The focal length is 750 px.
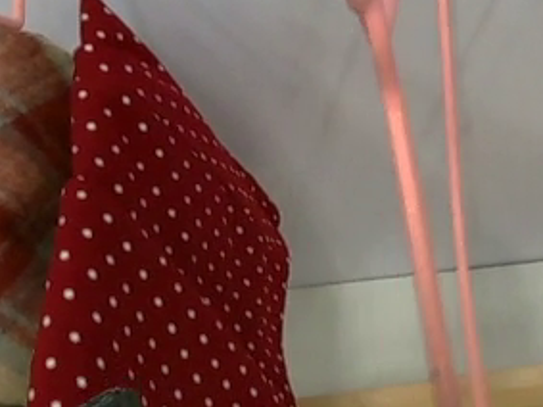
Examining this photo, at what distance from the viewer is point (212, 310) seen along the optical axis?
334 millimetres

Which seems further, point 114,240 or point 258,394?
point 258,394

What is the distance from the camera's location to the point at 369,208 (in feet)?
1.854

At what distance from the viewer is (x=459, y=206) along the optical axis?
551mm

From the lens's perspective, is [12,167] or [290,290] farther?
[290,290]

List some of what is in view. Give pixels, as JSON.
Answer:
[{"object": "bare pink hanger", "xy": [419, 227]}]

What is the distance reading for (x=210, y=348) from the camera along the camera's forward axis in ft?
1.059

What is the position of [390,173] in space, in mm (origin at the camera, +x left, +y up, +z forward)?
(-83, 20, 527)

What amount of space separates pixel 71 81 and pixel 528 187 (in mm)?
325

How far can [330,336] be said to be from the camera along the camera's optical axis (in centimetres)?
63.5

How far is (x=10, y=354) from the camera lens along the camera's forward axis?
10.79 inches

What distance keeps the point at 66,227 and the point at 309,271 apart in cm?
38.4

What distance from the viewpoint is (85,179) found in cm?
29.5

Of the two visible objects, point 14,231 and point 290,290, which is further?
point 290,290

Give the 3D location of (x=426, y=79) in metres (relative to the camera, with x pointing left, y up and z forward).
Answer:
(-0.092, 0.072, 0.450)

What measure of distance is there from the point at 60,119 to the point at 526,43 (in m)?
0.252

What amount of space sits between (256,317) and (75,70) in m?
0.138

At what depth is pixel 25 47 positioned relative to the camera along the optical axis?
35.9cm
